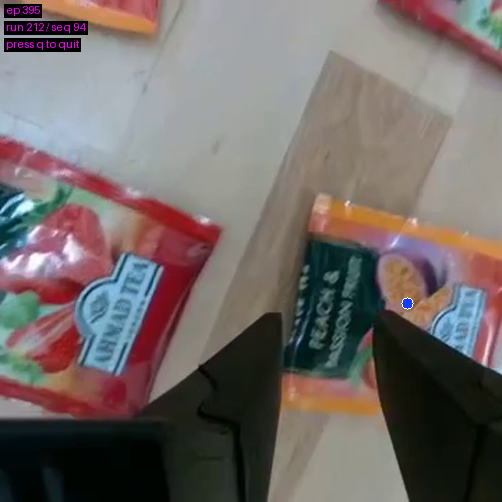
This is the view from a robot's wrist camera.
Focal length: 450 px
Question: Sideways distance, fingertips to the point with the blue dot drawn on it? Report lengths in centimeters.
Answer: Maybe 2.8 centimetres right.

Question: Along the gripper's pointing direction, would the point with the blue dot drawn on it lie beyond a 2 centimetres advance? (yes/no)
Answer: yes

